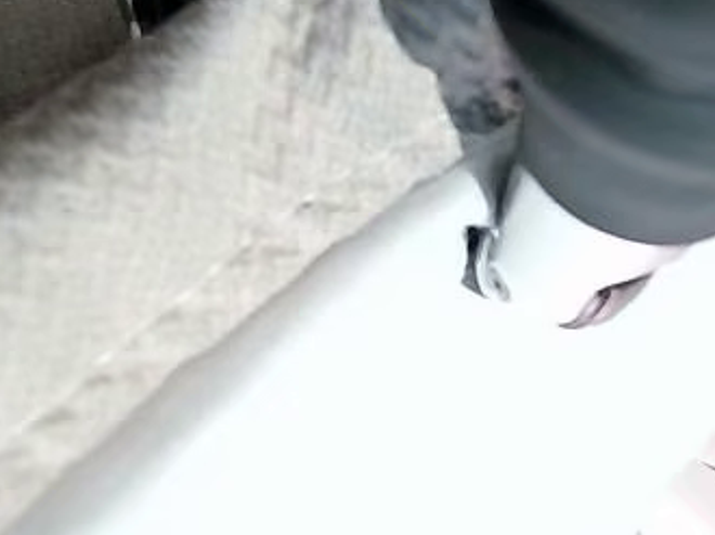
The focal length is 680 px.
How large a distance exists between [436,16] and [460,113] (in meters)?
0.01

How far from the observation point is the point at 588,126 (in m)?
0.07

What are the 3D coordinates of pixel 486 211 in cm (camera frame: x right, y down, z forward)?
(1.9, -0.9, 10.1)

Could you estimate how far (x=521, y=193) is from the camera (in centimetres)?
9.1

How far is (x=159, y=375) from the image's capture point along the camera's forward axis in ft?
0.29

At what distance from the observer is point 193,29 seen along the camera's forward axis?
8.3cm

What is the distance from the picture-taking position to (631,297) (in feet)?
0.34

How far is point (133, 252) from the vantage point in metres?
0.08

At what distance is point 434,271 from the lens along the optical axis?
4.06 inches

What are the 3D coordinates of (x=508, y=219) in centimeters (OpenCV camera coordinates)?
(2.1, -0.7, 9.6)

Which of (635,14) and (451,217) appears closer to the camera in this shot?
(635,14)

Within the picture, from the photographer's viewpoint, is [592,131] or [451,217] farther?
[451,217]

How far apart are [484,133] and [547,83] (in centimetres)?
2.7

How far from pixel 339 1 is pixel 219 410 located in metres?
0.06

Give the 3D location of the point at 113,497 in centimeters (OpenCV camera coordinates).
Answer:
(-3.1, 2.9, 8.7)

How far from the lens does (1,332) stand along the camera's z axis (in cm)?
7.7

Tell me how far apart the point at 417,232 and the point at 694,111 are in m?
0.04

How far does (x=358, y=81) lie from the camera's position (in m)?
0.09

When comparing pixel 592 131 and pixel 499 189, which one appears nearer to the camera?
pixel 592 131
